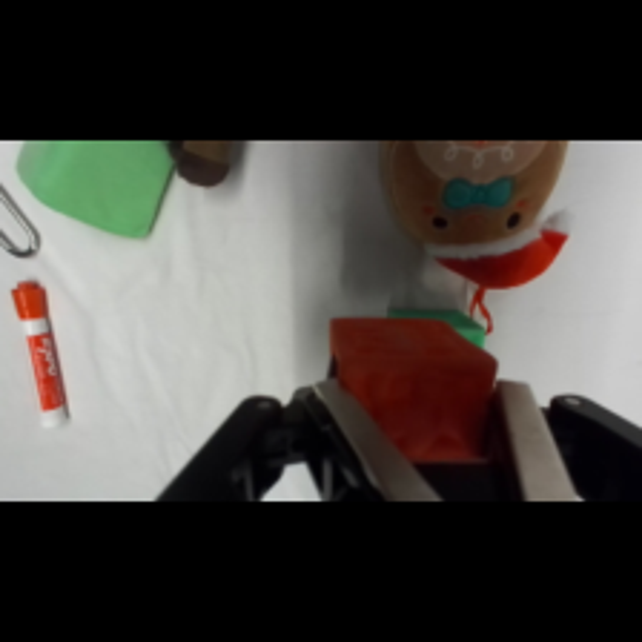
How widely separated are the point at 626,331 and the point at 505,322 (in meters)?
0.09

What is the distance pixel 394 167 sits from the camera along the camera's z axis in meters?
0.19

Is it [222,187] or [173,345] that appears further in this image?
[173,345]

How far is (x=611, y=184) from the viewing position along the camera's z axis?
0.24 meters

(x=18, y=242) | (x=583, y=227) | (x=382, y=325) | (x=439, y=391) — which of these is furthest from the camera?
(x=18, y=242)

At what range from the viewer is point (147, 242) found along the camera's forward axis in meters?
0.27

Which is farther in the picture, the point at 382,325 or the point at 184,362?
the point at 184,362

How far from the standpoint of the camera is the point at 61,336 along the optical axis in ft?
0.94

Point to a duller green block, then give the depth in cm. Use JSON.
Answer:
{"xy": [101, 184], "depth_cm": 22.6}

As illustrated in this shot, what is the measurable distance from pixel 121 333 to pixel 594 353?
0.38 meters

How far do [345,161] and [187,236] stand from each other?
12.9 cm

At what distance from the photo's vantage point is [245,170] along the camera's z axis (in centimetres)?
24.9

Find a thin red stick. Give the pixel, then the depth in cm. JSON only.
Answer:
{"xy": [41, 353], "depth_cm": 27.8}

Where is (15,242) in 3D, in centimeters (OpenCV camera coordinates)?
(-23.7, -6.5, 26.8)

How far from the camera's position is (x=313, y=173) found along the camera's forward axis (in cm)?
24.8

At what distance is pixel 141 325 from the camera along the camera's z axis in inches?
11.10

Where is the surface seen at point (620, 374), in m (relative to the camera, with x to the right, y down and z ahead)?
(0.235, 0.038, 0.273)

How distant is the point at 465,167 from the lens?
0.17 meters

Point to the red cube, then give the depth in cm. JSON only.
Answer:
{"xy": [417, 388], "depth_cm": 10.8}

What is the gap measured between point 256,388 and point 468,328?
6.83 inches

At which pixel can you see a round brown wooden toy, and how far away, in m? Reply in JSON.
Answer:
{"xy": [480, 193], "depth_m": 0.177}
